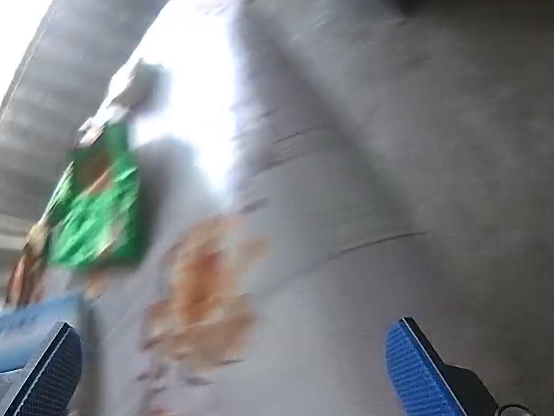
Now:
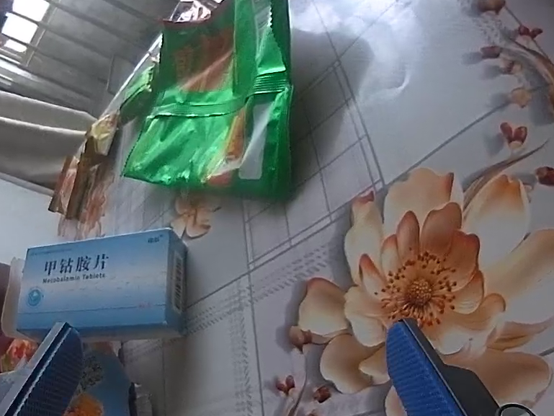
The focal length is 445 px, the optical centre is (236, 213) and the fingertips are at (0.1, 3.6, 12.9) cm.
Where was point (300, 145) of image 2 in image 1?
[147, 220]
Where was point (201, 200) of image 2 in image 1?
[99, 274]
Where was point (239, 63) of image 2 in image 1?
[115, 171]
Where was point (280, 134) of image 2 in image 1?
[135, 213]
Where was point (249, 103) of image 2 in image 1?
[121, 197]
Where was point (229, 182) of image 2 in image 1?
[110, 253]
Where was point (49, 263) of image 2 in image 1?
out of view
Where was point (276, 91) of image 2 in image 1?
[132, 185]
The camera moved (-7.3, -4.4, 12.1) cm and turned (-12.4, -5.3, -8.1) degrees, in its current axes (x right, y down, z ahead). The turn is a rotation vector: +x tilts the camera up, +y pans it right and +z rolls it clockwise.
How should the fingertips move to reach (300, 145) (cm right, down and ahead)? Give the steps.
Same point in image 1: (147, 220)
Lens distortion: small
Without the rotation = (147, 220) rotated by (12.4, 5.3, 8.1) degrees = (194, 113)
Parallax in x = 194 − 300 = -106 px
Pixels from centre = 194 − 236 = -42 px
Depth = (focal length × move right − pixels from centre × move ahead) / parallax = (445 × (-7.3) − (-42) × 12.1) / (-106) = (-3248.5 − (-508.2)) / (-106) = -2740.3 / (-106) = 25.9 cm
Right of the camera = (x − centre x) × depth / focal length = (300 − 236) × 25.9 / 445 = 3.7 cm
Down from the camera = (y − centre y) × depth / focal length = (145 − 213) × 25.9 / 445 = -4.0 cm
Offset = (right, down, depth) − fingertips = (3.7, -4.0, 25.9) − (0.1, 3.6, 12.9) = (3.6, -7.6, 13.0) cm
Is that point where the fingertips would close? no
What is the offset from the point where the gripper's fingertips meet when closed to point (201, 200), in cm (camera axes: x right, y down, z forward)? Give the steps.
Same point in image 1: (99, 274)
Lens distortion: too large to triangulate
Estimated depth ≈ 33.2 cm
Right of the camera = (x − centre x) × depth / focal length = (201 − 236) × 33.2 / 445 = -2.6 cm
Down from the camera = (y − centre y) × depth / focal length = (200 − 213) × 33.2 / 445 = -1.0 cm
Offset = (right, down, depth) − fingertips = (-2.6, -1.0, 33.2) − (0.1, 3.6, 12.9) = (-2.7, -4.6, 20.3) cm
Is that point where the fingertips would close? no
